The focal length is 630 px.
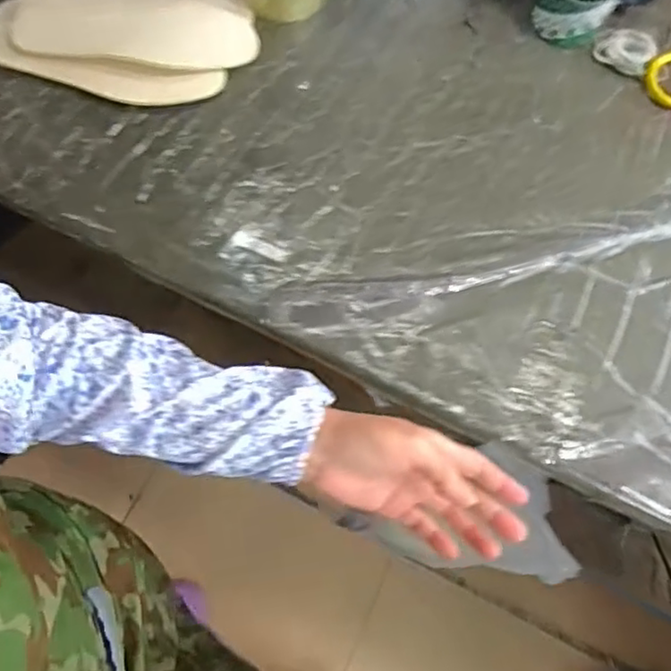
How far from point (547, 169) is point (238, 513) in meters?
0.883

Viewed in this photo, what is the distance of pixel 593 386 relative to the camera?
585 millimetres

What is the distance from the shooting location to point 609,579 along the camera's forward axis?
1.090m

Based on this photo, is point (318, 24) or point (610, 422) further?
point (318, 24)

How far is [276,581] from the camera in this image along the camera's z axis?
120.8 centimetres

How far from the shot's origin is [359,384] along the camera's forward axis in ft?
1.920

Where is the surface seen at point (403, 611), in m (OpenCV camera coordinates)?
(0.119, 0.499, 1.197)

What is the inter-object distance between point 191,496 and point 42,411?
0.913 meters

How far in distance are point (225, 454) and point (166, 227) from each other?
1.023ft

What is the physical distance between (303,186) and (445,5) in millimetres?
325

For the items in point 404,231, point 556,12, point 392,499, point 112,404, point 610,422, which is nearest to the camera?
point 112,404

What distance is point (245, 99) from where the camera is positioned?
686 mm

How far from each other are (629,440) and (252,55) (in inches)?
21.73

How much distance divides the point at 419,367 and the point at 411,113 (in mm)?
300

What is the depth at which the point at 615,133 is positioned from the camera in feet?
2.295

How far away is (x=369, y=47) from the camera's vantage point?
2.400 ft

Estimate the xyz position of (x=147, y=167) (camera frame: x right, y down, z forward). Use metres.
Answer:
(-0.203, -0.181, 0.651)

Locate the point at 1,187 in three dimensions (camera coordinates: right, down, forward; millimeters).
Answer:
(-348, -154, 619)

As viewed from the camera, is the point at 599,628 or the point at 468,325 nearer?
the point at 468,325

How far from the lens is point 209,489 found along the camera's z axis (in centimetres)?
125.6

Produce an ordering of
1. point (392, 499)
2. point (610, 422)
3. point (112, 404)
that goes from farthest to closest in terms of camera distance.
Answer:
point (610, 422) > point (392, 499) > point (112, 404)

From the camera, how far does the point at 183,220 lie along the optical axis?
0.632 m

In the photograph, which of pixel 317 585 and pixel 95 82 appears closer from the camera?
pixel 95 82
